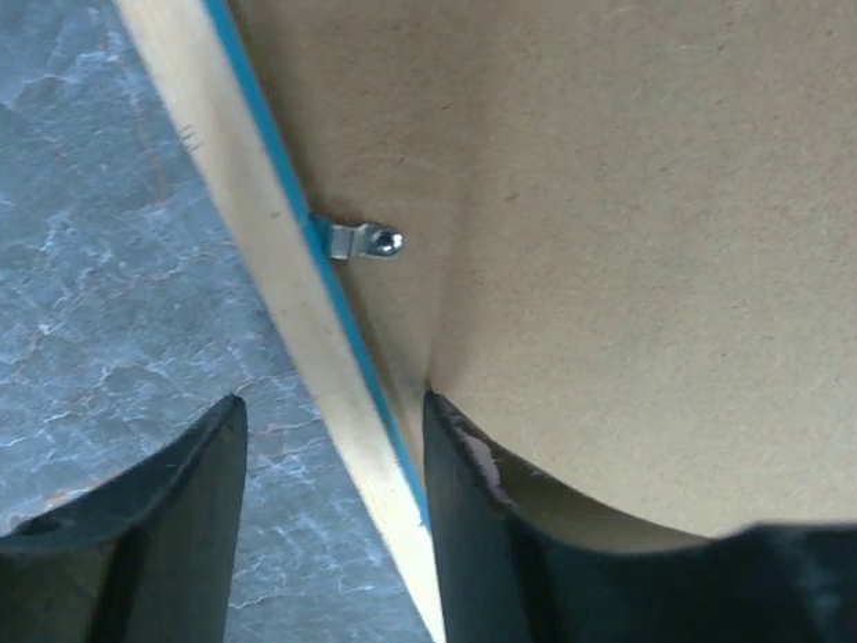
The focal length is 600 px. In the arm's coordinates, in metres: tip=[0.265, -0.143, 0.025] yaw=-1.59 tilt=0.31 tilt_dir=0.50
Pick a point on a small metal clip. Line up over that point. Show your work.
Small metal clip: pixel (373, 241)
Where the gripper would land: (341, 373)
Offset right in the image ≈ 0.008 m
Offset up in the image ≈ 0.040 m
Image right, in the arm's axes = (cos(yaw), sin(yaw)) = (cos(-1.59), sin(-1.59)) = (-0.019, -1.000)
Image up, in the arm's axes = (-sin(yaw), cos(yaw)) = (1.000, -0.019)
Move = offset right × image right + offset up × image up = 0.008 × (-0.019, -1.000) + 0.040 × (1.000, -0.019) = (0.040, -0.009) m
Target = tip + move = (0.265, -0.143) + (0.040, -0.009) = (0.305, -0.152) m
Distance to move = √(0.040² + (-0.009)²) = 0.041 m
Lined up already (within 0.02 m)? 0.041 ≥ 0.02, so no
